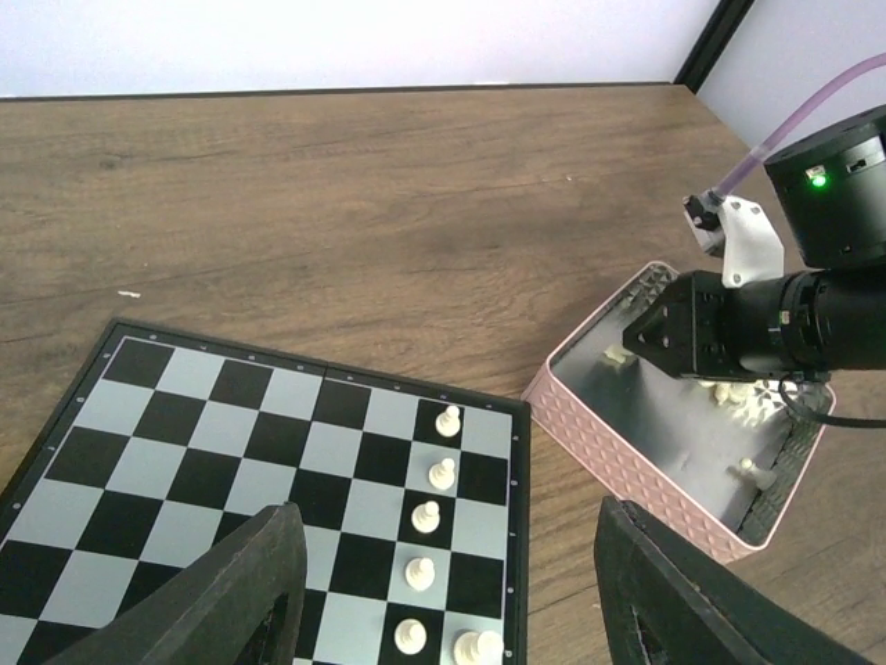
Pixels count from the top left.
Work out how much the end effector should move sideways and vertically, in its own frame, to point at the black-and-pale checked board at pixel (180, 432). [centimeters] left by 15.7 centimeters, then down by 11.1 centimeters
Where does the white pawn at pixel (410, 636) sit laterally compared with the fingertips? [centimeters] left by 2.0 centimeters
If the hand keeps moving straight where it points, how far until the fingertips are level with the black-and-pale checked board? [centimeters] 18.9 centimeters
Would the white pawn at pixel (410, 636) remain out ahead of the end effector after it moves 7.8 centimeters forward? yes
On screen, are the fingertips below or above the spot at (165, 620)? above
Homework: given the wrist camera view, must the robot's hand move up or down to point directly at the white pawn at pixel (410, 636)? down
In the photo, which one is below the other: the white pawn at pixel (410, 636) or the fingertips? the white pawn at pixel (410, 636)
